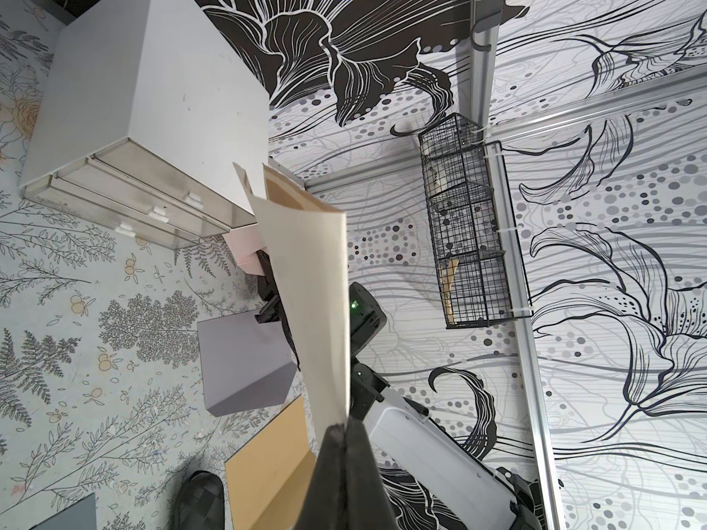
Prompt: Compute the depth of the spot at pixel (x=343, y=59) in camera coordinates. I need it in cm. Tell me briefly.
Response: 44.5 centimetres from the camera.

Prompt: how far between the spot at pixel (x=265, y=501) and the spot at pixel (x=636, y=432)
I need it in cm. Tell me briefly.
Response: Somewhere around 65.8 centimetres.

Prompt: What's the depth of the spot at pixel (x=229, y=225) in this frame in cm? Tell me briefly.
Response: The camera is 33.9 centimetres from the spot at pixel (x=229, y=225).

